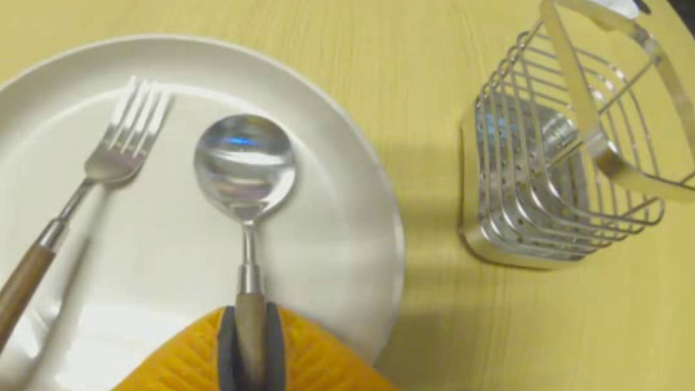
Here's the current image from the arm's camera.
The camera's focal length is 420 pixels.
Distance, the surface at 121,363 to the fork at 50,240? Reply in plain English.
It comes to 2.6 inches.

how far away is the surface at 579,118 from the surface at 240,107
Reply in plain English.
Estimated: 6.2 inches.

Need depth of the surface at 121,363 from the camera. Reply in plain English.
Around 5.8 inches.

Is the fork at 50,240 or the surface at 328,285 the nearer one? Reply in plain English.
Pretty sure it's the fork at 50,240.

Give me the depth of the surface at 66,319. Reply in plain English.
Maybe 5.7 inches.

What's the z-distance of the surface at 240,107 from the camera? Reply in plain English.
The depth is 8.1 inches.

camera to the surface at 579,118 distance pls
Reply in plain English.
Around 5.0 inches.

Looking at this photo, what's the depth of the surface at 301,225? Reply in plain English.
That's 7.4 inches.

